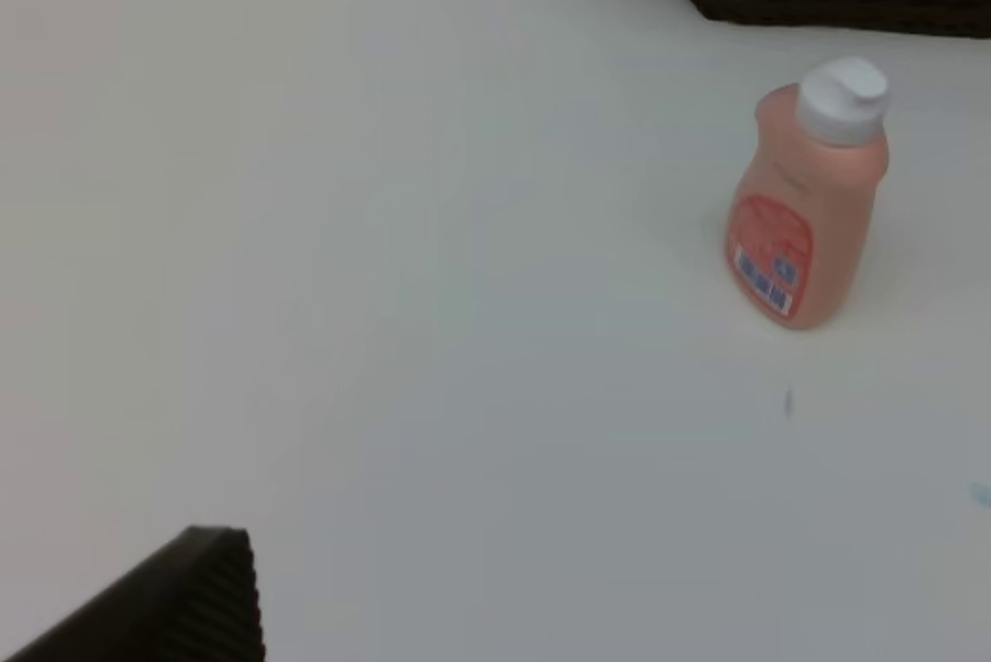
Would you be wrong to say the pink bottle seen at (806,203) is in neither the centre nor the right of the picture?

yes

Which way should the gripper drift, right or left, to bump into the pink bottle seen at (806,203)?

right

